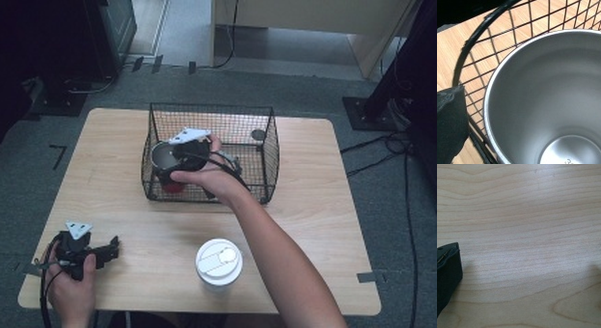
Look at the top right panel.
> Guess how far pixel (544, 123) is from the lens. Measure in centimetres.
13
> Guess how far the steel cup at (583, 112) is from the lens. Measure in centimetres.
13
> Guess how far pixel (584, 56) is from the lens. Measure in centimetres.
11
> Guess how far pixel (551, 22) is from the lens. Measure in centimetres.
35
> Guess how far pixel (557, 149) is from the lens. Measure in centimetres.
14
